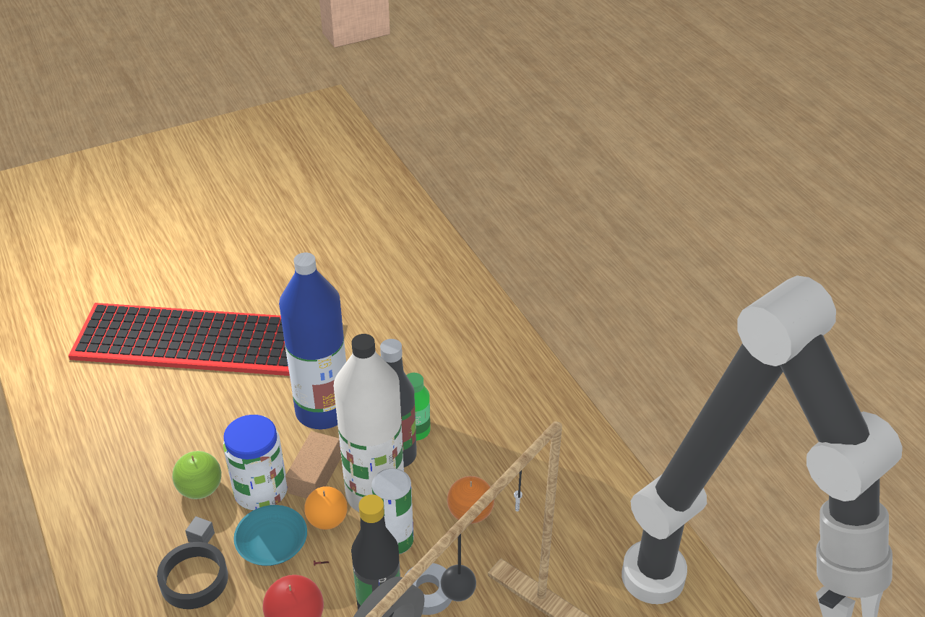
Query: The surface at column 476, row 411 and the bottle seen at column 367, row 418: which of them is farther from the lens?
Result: The surface at column 476, row 411.
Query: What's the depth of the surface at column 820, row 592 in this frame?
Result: Somewhere near 1.21 m.
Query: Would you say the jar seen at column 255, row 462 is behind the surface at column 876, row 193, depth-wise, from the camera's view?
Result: no
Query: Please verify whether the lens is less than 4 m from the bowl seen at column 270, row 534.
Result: yes
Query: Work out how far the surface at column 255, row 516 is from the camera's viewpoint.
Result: Roughly 1.60 m from the viewpoint.
